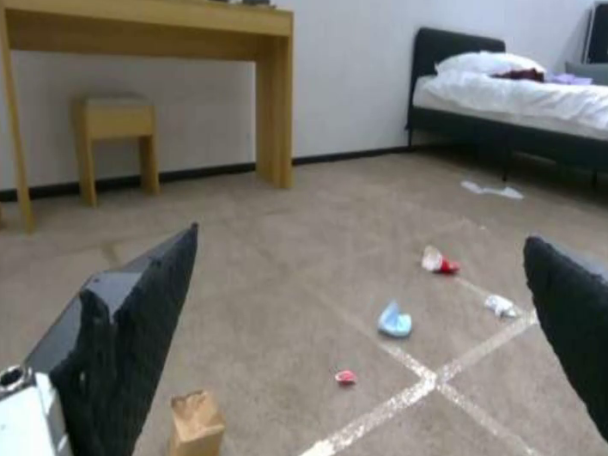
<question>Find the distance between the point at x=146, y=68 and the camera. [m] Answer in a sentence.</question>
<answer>As far as I can tell, the point at x=146, y=68 is 2.47 metres from the camera.</answer>
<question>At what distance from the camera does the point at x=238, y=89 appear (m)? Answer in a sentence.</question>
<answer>The point at x=238, y=89 sits 2.79 metres from the camera.</answer>
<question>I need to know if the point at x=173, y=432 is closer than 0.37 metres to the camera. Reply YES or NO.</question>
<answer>NO</answer>
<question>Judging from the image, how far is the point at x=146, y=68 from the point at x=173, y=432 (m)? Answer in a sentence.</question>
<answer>A string stretched from the point at x=146, y=68 to the point at x=173, y=432 would measure 2.01 metres.</answer>
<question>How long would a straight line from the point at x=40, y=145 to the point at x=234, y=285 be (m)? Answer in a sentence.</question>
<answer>From the point at x=40, y=145 to the point at x=234, y=285 it is 1.40 metres.</answer>
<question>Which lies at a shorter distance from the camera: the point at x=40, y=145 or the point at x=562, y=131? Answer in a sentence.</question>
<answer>Measured from the camera, the closer of the point at x=40, y=145 and the point at x=562, y=131 is the point at x=40, y=145.</answer>
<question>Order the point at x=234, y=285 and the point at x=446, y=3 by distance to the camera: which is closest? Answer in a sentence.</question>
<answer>Of the point at x=234, y=285 and the point at x=446, y=3, the lower depth value goes to the point at x=234, y=285.</answer>
